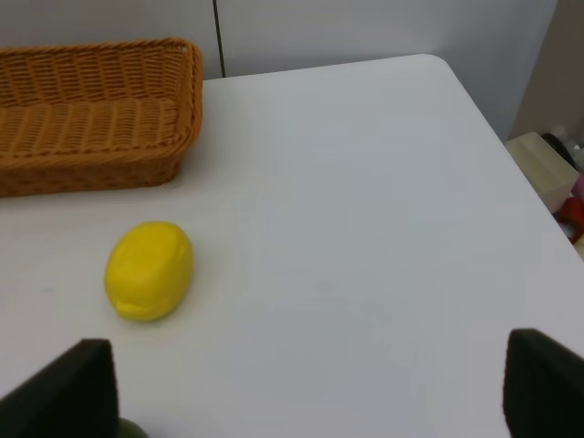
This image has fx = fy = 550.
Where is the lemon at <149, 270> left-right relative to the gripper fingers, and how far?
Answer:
From here, 10.7 centimeters left.
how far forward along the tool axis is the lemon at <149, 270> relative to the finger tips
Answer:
26.0 centimeters in the pointing direction.
